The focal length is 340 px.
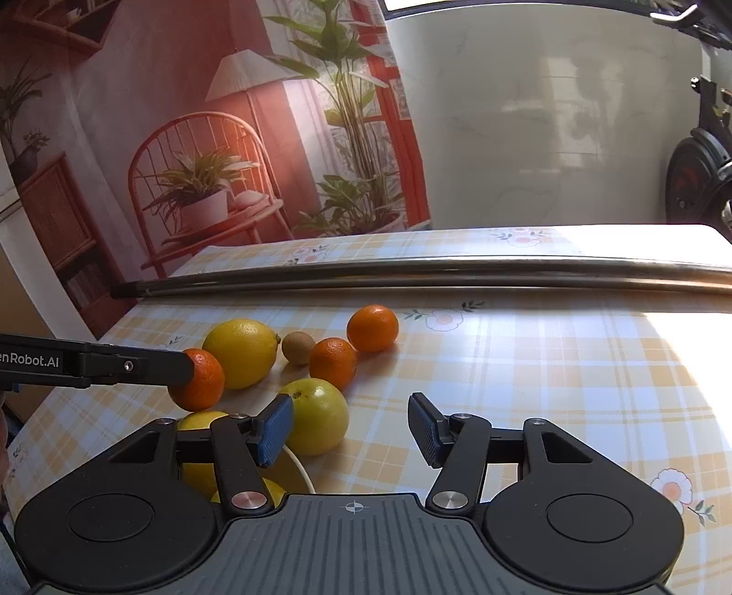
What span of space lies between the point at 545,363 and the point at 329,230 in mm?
937

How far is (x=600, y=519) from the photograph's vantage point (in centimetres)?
4.1

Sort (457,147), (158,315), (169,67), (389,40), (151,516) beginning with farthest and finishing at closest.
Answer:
(457,147) → (389,40) → (169,67) → (158,315) → (151,516)

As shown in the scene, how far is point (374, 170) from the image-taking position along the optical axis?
1.021m

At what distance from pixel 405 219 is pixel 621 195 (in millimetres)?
919

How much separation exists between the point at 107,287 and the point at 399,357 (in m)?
0.971

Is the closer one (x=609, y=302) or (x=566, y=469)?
(x=566, y=469)

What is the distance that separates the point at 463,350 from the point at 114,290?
653mm

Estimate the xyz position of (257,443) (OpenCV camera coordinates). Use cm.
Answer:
(-2.7, 3.7, 9.4)

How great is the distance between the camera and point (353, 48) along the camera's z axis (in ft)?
2.632

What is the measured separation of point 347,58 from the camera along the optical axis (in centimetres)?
81.3

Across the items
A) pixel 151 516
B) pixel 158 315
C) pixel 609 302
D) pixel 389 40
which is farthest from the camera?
pixel 389 40

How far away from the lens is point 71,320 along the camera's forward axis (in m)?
0.841

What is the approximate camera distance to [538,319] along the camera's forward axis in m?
0.242

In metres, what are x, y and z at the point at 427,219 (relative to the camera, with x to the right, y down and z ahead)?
(0.284, -0.364, 1.195)

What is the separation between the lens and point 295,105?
0.835m

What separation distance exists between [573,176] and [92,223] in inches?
65.11

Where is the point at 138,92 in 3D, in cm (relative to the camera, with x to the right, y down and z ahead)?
(-57.2, -61.4, 63.5)

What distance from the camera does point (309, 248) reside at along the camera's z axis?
18.99 inches

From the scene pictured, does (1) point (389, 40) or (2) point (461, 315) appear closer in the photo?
(2) point (461, 315)

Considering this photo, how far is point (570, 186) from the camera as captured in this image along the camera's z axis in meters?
1.062

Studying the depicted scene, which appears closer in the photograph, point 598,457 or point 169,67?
point 598,457

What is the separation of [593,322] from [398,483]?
191 mm
